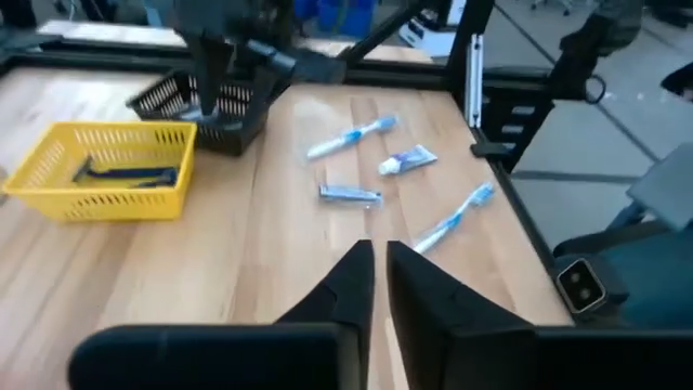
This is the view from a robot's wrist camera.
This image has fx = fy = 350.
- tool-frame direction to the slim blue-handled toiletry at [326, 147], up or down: down
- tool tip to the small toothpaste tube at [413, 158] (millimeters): 383
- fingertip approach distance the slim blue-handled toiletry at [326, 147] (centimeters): 38.2
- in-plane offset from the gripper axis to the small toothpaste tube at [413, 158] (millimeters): 75 right, then 57 down
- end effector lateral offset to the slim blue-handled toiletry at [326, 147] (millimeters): 43 left
